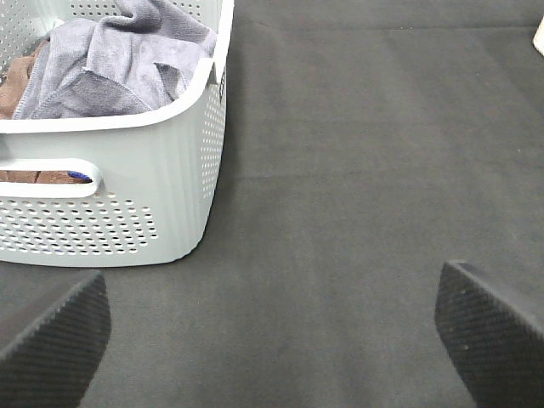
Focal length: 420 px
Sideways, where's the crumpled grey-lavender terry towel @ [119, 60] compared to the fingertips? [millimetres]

Approximately 168 millimetres left.

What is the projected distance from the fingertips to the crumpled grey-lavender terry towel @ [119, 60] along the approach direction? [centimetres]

Approximately 40.6 centimetres.

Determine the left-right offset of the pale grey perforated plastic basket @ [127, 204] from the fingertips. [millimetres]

103 millimetres left or so.

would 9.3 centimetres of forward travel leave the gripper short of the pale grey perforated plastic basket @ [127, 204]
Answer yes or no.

yes

